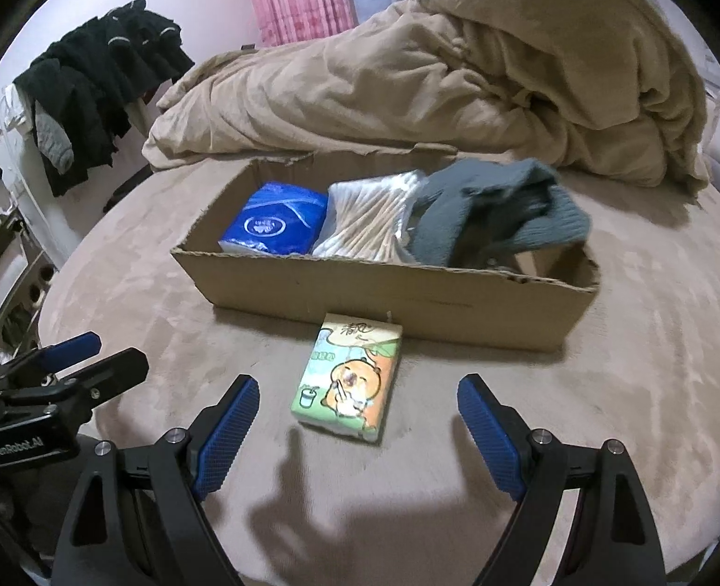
Prompt: Need the farther of the point at (592, 410) and the point at (305, 142) from the camera. Format: JSON
Response: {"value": "point at (305, 142)"}

Prompt: Where along the depth axis is the point at (428, 234), counting from the camera, in centimeters? Format: JSON
Response: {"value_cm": 14.7}

Prompt: Is the point at (332, 52) nearer to the point the photo was taken from than the point at (189, 329)? Format: JSON
Response: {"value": false}

Prompt: Who's farther from the camera here, the point at (124, 320) or the point at (146, 115)? Format: JSON
Response: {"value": "point at (146, 115)"}

Prompt: What is the distance between the point at (428, 234) and the point at (305, 142), measured point to point, in centimeters? Format: JSON
Response: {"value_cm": 32.0}

